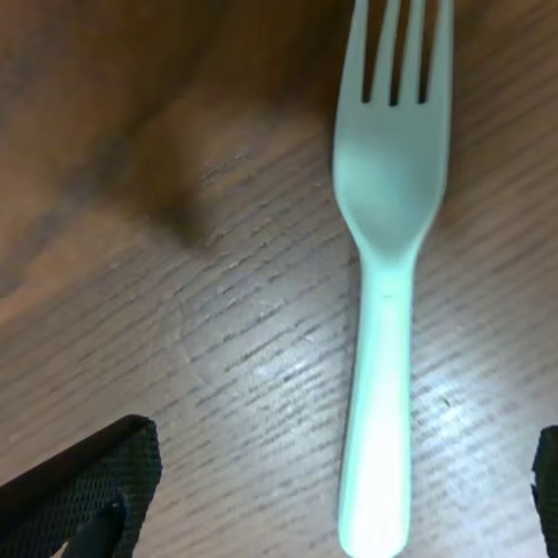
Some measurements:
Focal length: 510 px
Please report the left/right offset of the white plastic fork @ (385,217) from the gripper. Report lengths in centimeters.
1.0 cm to the right
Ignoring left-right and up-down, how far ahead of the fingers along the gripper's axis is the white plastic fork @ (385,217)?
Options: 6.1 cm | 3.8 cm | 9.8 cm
3.8 cm
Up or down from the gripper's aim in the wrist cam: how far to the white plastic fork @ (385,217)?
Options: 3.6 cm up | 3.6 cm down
3.6 cm up
